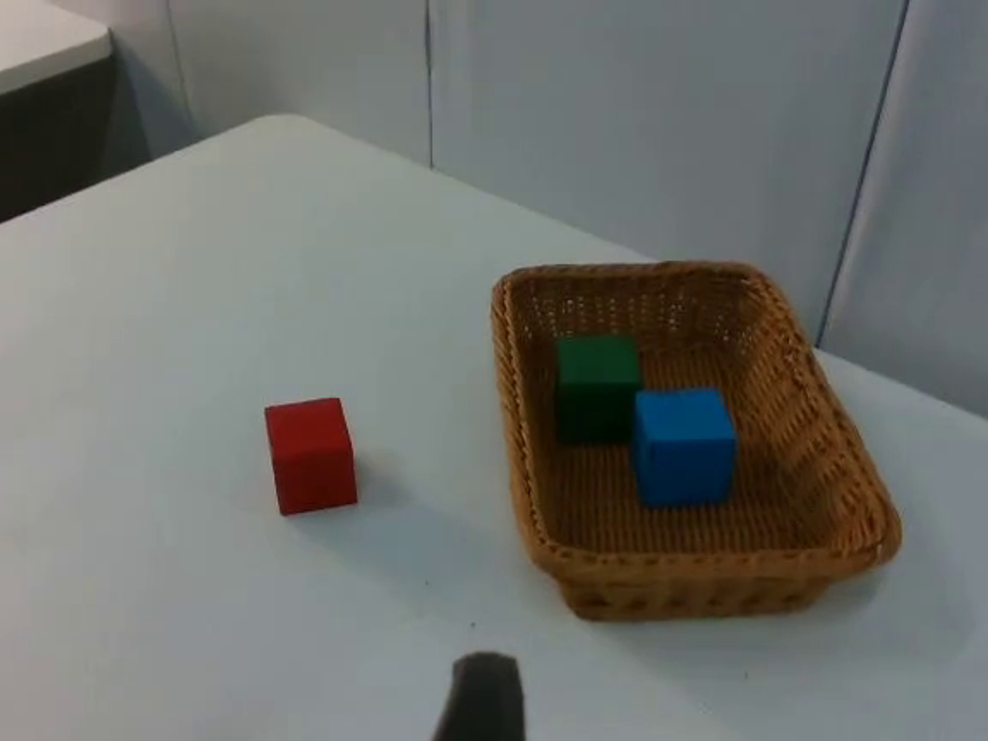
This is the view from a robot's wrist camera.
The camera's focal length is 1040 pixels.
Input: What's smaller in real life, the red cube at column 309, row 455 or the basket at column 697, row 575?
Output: the red cube
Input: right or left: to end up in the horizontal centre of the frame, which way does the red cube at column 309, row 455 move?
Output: right
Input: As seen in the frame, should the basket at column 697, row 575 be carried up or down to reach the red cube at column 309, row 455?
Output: up
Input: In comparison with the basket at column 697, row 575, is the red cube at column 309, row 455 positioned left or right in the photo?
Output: left
